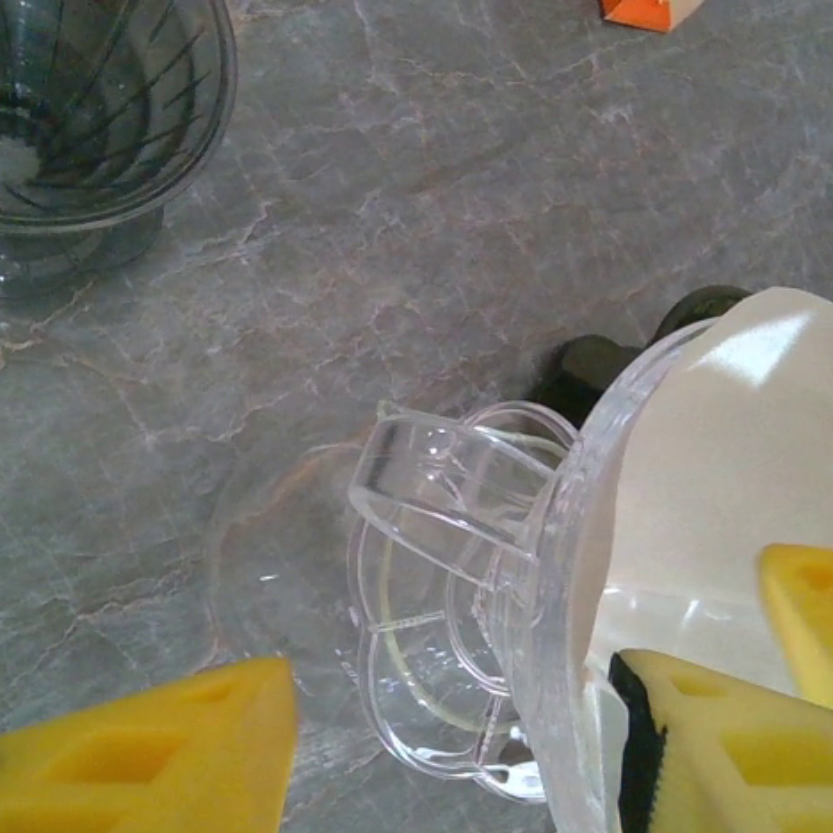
- Would it be incorrect to say the white paper filter near (771,445) sits farther from the lens than the dark grey dripper near (41,107)?
- Yes.
- A speaker who always confuses left and right asks for 'the left one' of the dark grey dripper near (41,107) and the white paper filter near (771,445) in this picture. Which do they actually want, the dark grey dripper near (41,107) or the white paper filter near (771,445)?
- The white paper filter.
- If the dark grey dripper near (41,107) and the white paper filter near (771,445) were both pushed leftward across the camera's view, which of the dark grey dripper near (41,107) or the white paper filter near (771,445) would be in the lead?
- The dark grey dripper.
